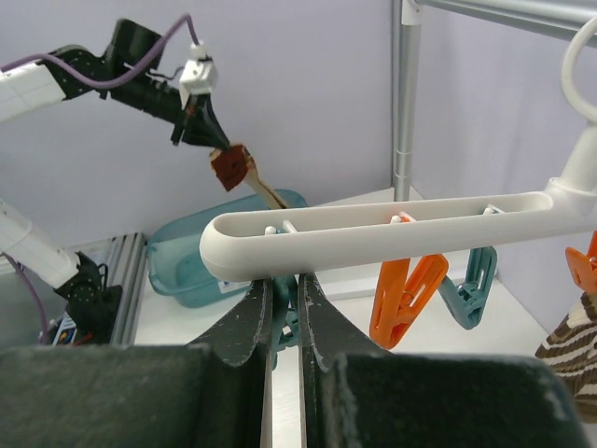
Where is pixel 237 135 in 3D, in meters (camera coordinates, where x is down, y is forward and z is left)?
(-0.224, 0.895, 0.149)

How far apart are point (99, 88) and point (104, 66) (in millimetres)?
34

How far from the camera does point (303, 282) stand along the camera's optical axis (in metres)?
0.12

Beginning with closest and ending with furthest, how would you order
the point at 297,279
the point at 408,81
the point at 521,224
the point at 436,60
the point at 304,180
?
1. the point at 297,279
2. the point at 521,224
3. the point at 408,81
4. the point at 436,60
5. the point at 304,180

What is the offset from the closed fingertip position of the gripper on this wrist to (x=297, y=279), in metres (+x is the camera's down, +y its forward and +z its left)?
(-0.001, -0.017, -0.003)

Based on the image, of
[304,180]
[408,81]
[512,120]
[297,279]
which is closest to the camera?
[297,279]

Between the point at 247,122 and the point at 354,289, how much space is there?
0.47 metres

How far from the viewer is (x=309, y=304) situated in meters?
0.10

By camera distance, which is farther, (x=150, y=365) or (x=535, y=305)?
(x=535, y=305)

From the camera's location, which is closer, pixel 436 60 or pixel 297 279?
pixel 297 279

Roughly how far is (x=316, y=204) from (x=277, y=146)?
21.9cm

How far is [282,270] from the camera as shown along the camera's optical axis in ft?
0.41

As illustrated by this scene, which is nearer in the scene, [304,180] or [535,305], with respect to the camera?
[535,305]

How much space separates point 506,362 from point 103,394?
1.49 inches

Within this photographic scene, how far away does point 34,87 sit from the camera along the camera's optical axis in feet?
1.60

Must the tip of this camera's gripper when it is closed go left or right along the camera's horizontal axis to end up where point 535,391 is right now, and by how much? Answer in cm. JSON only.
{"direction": "right", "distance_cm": 2.6}

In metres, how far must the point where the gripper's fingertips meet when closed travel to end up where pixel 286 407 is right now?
0.47

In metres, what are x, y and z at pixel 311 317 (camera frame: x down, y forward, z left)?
(0.023, 0.093, -0.003)

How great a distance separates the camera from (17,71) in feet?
1.56

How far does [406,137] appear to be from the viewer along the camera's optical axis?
509 mm

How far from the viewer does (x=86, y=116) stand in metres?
0.80

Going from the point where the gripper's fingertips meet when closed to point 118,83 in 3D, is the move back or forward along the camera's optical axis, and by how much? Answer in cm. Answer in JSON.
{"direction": "forward", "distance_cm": 37.2}

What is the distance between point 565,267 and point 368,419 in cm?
62.0

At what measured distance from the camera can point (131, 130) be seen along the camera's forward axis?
0.84 metres

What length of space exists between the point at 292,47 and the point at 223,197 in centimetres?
41.1

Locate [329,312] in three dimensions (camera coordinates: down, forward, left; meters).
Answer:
(0.023, 0.098, -0.008)

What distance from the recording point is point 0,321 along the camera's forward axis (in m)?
0.77
